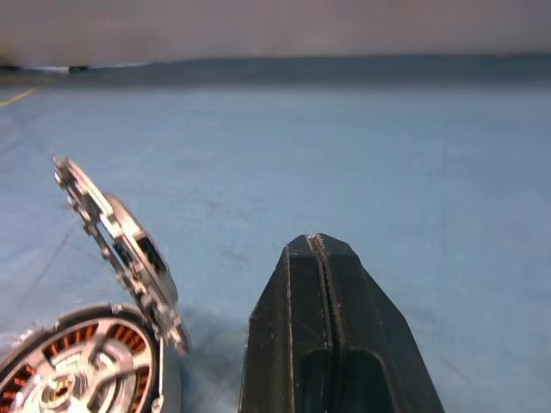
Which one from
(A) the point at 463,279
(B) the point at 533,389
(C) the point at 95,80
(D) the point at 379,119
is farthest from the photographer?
(C) the point at 95,80

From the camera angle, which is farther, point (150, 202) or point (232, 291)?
point (150, 202)

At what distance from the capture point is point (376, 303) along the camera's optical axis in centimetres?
7.0

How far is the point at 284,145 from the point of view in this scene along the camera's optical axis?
402mm

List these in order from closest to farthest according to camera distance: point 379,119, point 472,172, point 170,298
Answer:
1. point 170,298
2. point 472,172
3. point 379,119

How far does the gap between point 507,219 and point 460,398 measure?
0.490 ft

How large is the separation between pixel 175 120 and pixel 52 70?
1.865 ft

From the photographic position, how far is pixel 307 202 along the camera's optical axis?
31.6 cm

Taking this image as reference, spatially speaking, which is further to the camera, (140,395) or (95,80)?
(95,80)

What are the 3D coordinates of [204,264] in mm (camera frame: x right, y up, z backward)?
(-57, -46, -278)

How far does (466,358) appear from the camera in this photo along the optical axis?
7.50 inches

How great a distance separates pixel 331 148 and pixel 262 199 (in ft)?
0.36

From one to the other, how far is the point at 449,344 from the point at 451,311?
2.2cm

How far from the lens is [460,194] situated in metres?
0.29

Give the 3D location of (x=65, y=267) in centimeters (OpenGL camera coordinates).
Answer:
(-19.0, -5.4, -30.6)

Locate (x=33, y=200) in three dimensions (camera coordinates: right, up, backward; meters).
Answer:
(-0.292, 0.010, -0.405)

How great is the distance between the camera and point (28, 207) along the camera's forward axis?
1.289ft

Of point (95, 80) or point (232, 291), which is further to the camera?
point (95, 80)

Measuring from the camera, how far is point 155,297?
141 millimetres

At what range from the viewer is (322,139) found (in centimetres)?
39.9

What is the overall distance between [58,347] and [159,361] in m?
0.06

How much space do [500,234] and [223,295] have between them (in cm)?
21.1

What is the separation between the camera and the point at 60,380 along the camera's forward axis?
0.558 ft
